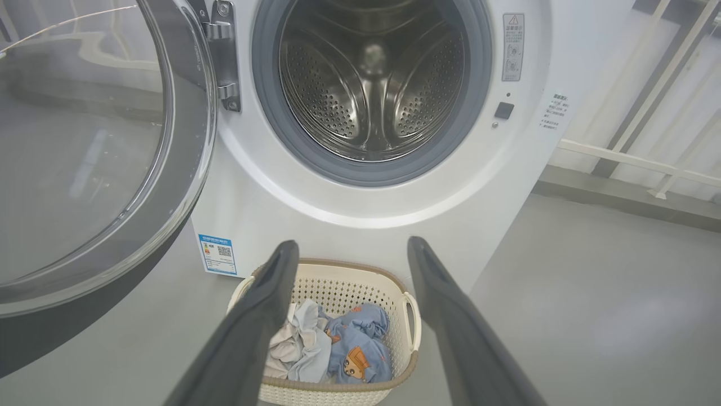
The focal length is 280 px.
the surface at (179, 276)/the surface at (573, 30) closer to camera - The surface at (573, 30)
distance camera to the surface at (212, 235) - 53.1 centimetres
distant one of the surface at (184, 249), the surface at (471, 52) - The surface at (184, 249)
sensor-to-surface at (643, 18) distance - 95.1 centimetres
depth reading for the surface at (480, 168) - 44.0 centimetres
